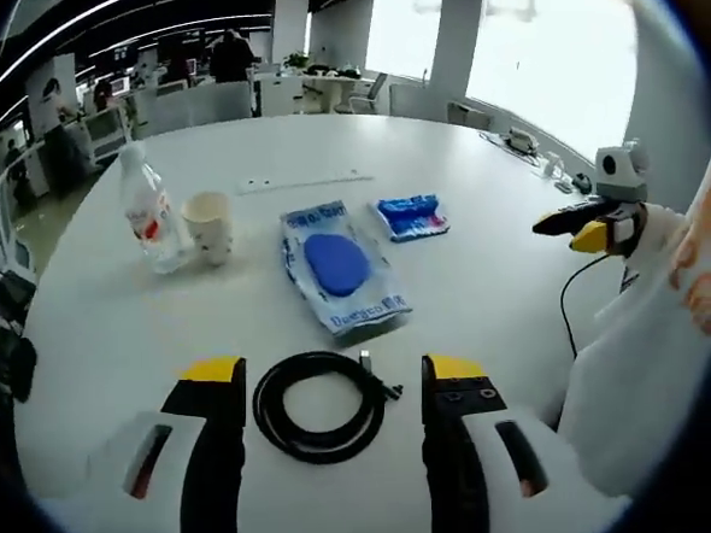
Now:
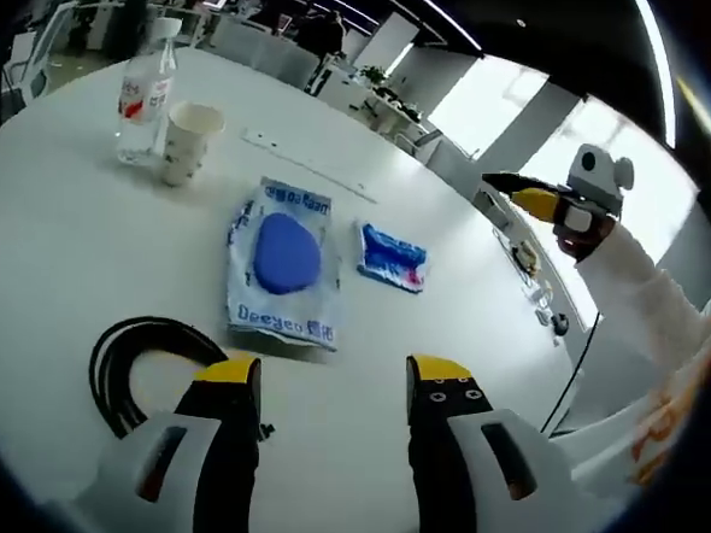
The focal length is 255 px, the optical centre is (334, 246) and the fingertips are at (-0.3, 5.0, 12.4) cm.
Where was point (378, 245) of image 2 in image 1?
[396, 212]
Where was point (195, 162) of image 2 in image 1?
[226, 239]
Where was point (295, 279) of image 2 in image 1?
[355, 276]
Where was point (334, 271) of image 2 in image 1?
[377, 253]
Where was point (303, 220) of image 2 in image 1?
[331, 229]
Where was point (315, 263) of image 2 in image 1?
[360, 256]
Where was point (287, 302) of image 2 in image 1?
[359, 296]
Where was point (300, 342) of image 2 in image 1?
[386, 317]
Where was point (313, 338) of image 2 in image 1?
[392, 309]
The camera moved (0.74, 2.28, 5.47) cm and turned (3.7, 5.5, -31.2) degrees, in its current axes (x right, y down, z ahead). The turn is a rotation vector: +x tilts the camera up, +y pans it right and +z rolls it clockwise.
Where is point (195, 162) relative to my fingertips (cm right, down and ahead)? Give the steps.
Match in image 1: (226, 239)
Lens distortion: too large to triangulate
Estimated depth ~ 23.5 cm
Right of the camera ~ -14.9 cm
Down from the camera ~ -9.1 cm
Offset = (right, down, depth) - fingertips = (-14.9, -9.1, 23.5) - (-0.3, 5.0, 12.4) = (-14.6, -14.1, 11.1) cm
Would the fingertips close on that exact spot? no
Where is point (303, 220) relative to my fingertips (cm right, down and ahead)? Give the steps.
Match in image 1: (331, 229)
Lens distortion: small
Corrected for the turn = (331, 229) rotated by (-3.7, -5.5, 31.2) degrees = (313, 239)
Shift in y = 239 - 220 = 19 px
Pixels from centre = 239 - 246 = -7 px
Depth = (focal length * move down - pixels from centre * move ahead) / shift = (255 * 2.28 - (-7) * 5.47) / 19 = (581.4 - (-38.29)) / 19 = 619.69 / 19 = 32.6 cm
Right of the camera = (x - centre x) * depth / focal length = (303 - 334) * 32.6 / 255 = -4.0 cm
Down from the camera = (y - centre y) * depth / focal length = (220 - 246) * 32.6 / 255 = -3.3 cm
Offset = (right, down, depth) - fingertips = (-4.0, -3.3, 32.6) - (-0.3, 5.0, 12.4) = (-3.7, -8.3, 20.2) cm
Would the fingertips close on that exact spot? no
